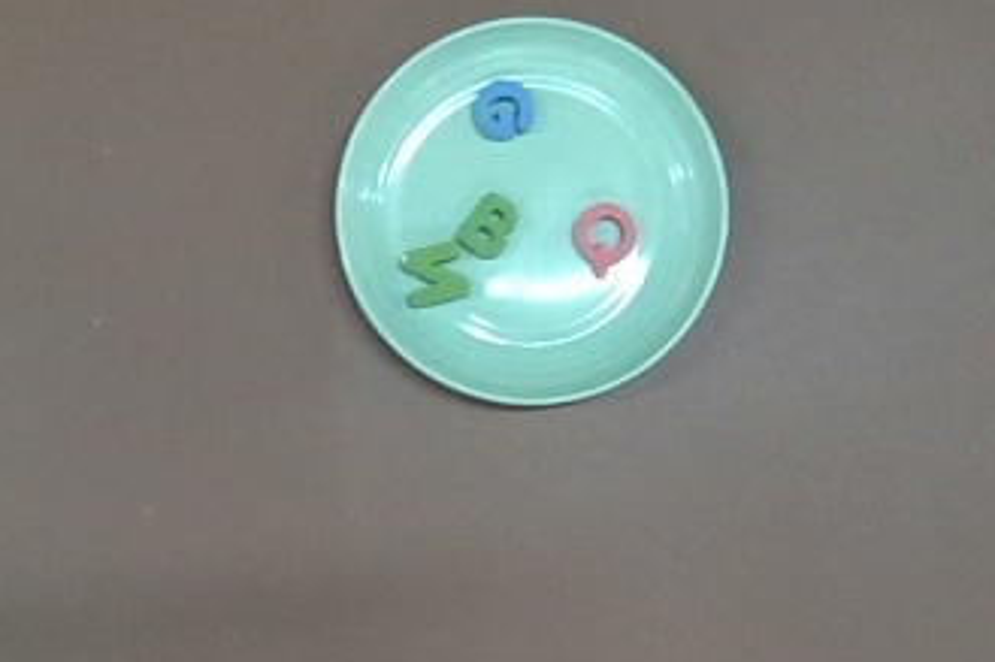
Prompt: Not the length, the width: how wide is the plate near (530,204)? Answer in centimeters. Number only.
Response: 19.8

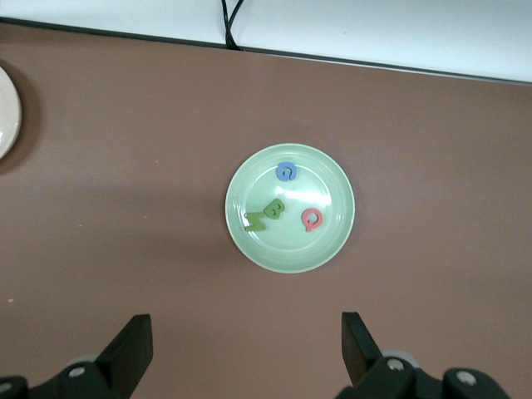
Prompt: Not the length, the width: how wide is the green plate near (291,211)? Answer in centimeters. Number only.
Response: 19.7

